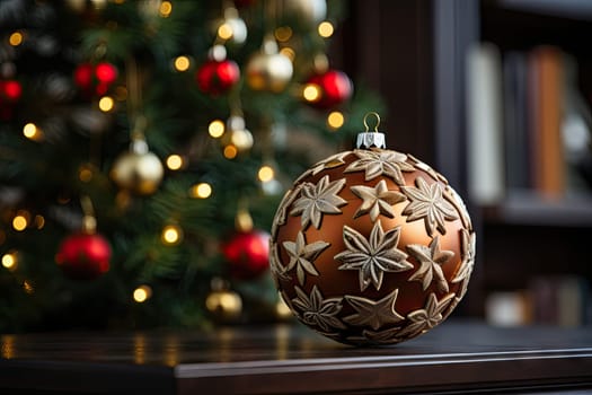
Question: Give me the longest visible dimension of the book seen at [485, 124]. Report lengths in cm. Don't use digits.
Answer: twenty-four centimetres

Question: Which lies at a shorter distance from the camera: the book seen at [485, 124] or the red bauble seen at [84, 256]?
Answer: the red bauble

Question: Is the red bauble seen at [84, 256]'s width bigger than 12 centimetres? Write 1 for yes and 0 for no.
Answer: 0

